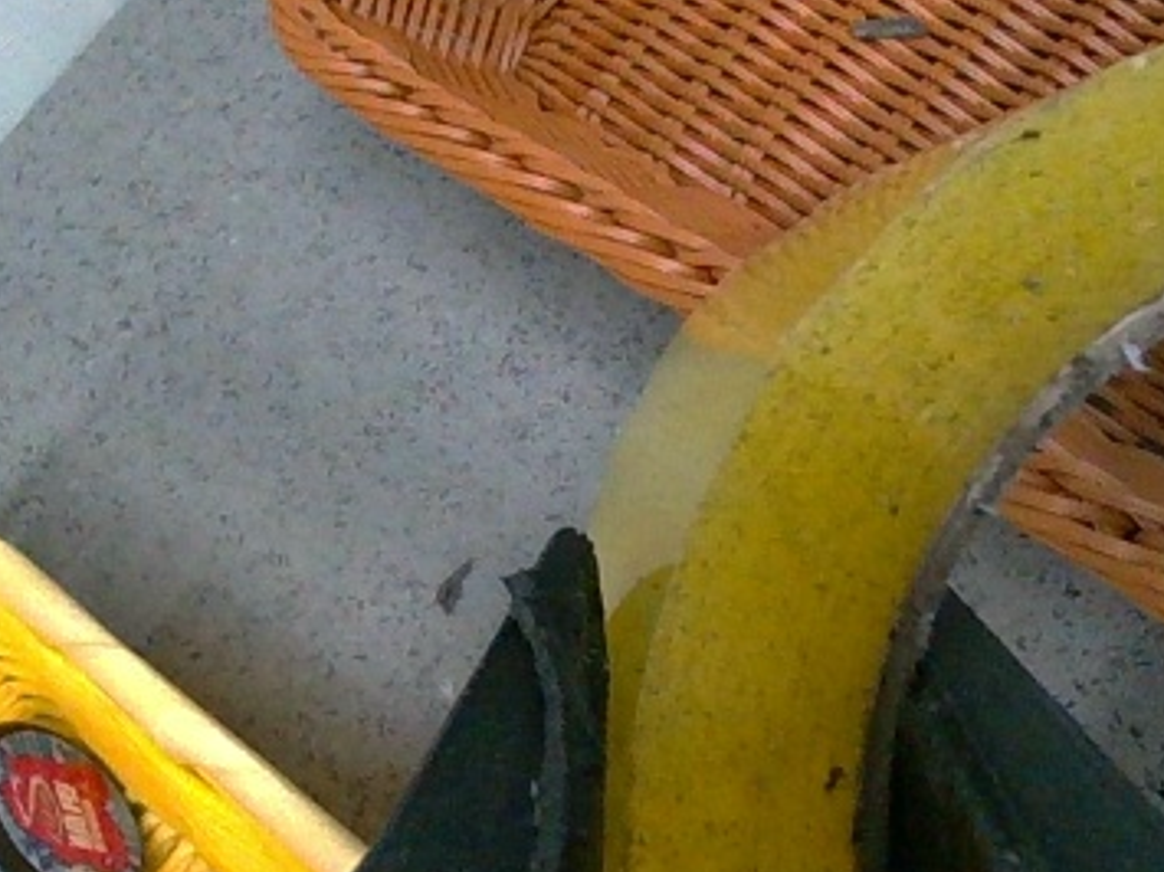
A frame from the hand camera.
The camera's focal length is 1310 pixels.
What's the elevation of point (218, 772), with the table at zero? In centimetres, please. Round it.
7cm
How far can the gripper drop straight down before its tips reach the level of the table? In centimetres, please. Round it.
17cm
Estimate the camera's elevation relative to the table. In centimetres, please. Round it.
27cm
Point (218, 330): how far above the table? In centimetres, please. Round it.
0cm
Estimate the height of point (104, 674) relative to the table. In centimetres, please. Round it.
7cm
